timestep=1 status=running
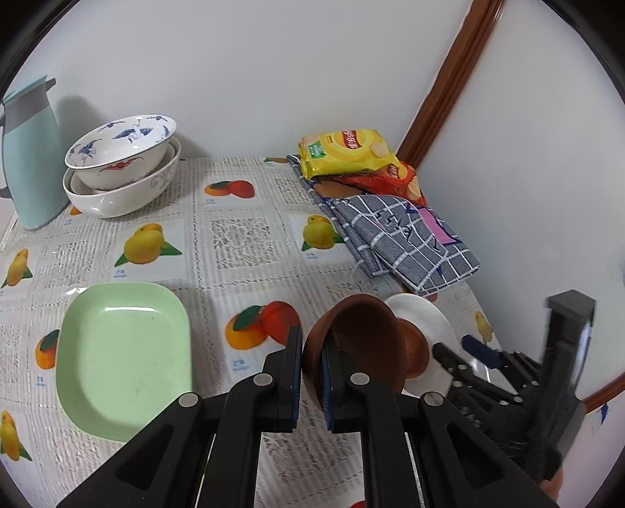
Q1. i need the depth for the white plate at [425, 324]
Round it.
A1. Maybe 26 centimeters.

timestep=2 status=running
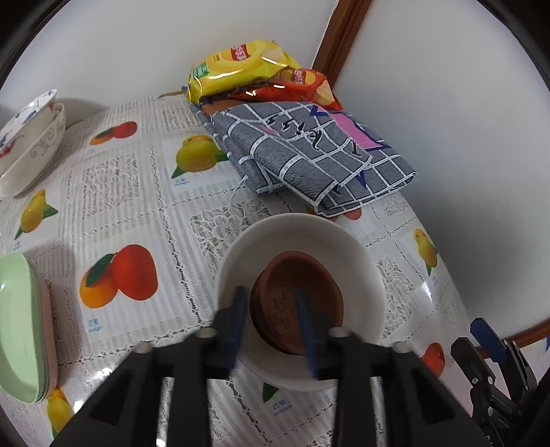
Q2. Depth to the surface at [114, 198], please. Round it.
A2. The surface at [114, 198] sits about 18 centimeters away.

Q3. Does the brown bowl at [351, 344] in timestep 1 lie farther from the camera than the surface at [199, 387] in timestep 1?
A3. no

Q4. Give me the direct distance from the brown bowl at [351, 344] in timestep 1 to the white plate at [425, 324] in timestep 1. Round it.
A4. It's about 17 centimeters.

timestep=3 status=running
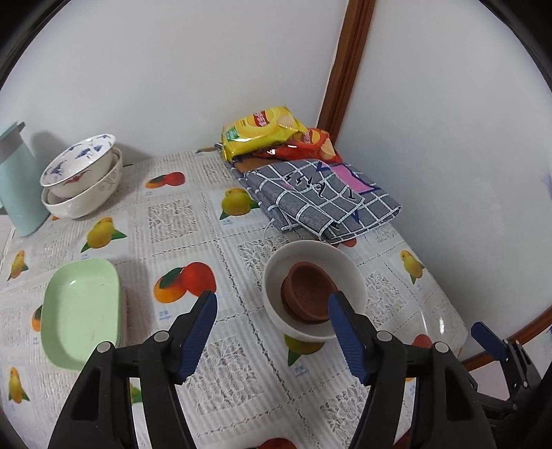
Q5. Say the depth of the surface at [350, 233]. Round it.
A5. 34 centimeters.

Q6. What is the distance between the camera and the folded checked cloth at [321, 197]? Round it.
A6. The depth is 37 centimeters.

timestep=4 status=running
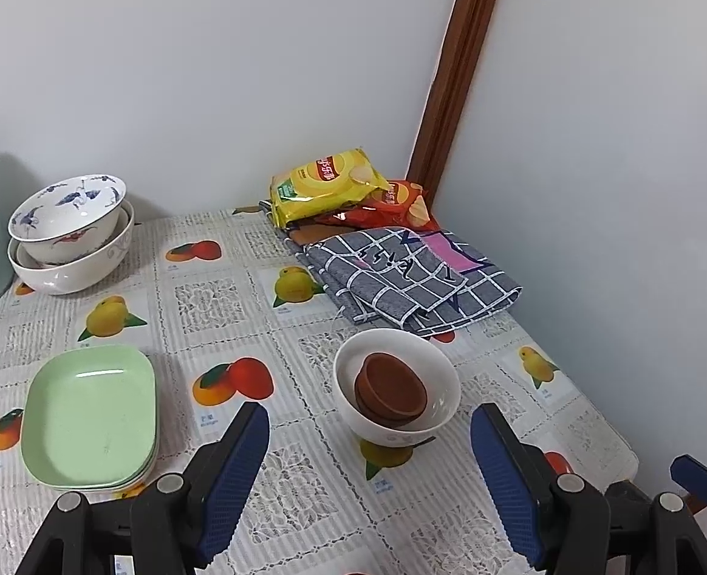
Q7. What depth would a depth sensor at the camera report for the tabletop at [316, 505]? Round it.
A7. 27 centimeters or so.

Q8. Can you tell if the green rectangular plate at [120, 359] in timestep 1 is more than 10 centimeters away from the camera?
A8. yes

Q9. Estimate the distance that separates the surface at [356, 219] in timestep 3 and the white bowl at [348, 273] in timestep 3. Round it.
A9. ~15 centimeters

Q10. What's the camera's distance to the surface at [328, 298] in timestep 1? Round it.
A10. The depth is 29 centimeters.

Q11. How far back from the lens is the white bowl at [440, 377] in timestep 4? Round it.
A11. Close to 36 centimeters.

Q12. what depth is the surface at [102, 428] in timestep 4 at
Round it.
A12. Somewhere near 26 centimeters.

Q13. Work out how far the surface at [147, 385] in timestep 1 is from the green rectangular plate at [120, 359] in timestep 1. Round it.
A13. The distance is about 4 centimeters.

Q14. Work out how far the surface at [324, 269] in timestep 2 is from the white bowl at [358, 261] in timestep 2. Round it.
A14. Straight line: 3 centimeters.

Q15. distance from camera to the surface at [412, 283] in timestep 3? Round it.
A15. Close to 30 centimeters.

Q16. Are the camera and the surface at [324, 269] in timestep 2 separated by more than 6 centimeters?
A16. yes

